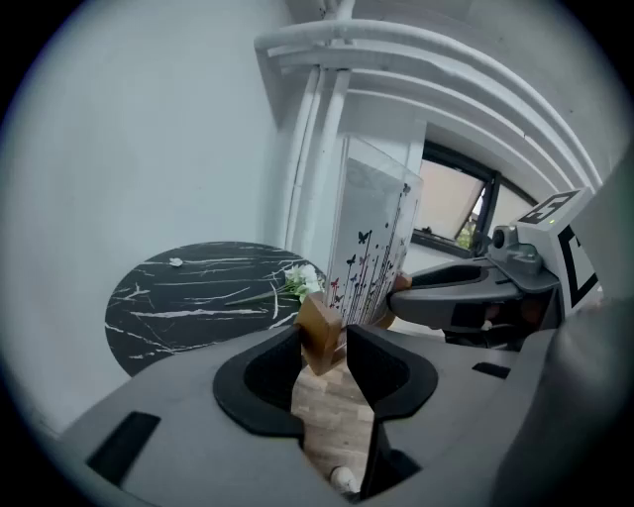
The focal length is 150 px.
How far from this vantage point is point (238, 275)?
50.4 cm

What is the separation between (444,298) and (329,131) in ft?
3.29

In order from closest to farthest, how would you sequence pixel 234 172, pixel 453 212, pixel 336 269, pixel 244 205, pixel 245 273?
pixel 336 269 < pixel 245 273 < pixel 234 172 < pixel 244 205 < pixel 453 212

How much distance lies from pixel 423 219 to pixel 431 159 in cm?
59.7

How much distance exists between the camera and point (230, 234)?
2.962 feet

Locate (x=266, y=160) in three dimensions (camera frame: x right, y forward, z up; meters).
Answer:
(-0.394, 1.003, 0.707)

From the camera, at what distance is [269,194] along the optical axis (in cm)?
113.7

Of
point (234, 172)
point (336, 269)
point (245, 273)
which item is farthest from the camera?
point (234, 172)

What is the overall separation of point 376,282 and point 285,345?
0.273 feet

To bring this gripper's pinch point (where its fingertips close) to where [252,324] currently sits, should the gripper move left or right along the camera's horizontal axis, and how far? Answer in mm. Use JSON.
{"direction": "left", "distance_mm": 171}

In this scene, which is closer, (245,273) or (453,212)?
(245,273)

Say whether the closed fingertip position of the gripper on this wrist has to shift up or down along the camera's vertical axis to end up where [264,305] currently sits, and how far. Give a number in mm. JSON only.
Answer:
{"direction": "down", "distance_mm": 96}

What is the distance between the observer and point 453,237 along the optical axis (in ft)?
4.38

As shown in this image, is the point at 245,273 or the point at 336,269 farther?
the point at 245,273

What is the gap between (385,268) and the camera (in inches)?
4.20

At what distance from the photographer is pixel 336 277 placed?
3.79 inches

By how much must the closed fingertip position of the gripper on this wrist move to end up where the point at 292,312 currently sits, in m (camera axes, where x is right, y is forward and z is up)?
(-0.080, 0.289, -0.112)

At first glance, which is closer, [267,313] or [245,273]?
[267,313]

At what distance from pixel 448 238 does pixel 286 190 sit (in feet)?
5.64

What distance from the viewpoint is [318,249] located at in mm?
1176

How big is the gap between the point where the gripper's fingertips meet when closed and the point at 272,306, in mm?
340

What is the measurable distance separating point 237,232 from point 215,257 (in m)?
0.43

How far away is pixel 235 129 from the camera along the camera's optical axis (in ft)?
2.12

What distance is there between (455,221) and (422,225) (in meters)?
0.40

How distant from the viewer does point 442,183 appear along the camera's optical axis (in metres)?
1.17

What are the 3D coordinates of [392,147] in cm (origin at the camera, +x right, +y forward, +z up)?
(51.3, 84.6, 73.8)

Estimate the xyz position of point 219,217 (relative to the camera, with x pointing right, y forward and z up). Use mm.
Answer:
(-588, 781, 214)
